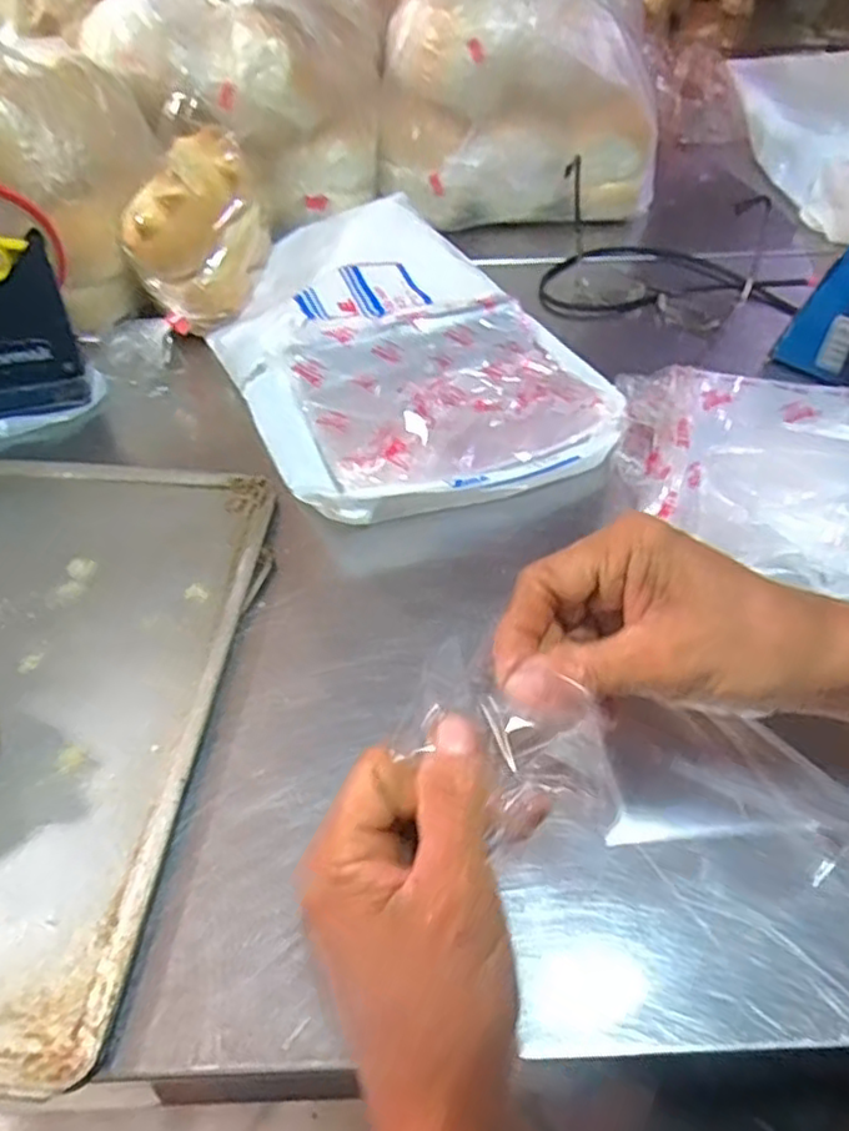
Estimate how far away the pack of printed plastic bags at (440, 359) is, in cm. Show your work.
Edge pixels: (293, 230), (569, 477)
Actual size ≈ 27.1 cm
Apparent size = √((569 - 293)² + (477 - 230)²) = 370 px
Focal length ≈ 780 px
Depth = focal length · actual size / apparent size = 780 · 27.1 / 370 = 57.1 cm
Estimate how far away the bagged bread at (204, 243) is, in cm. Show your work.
Edge pixels: (160, 161), (242, 310)
Actual size ≈ 13.0 cm
Apparent size = √((242 - 160)² + (310 - 161)²) = 170 px
Depth = focal length · actual size / apparent size = 780 · 13.0 / 170 = 59.6 cm
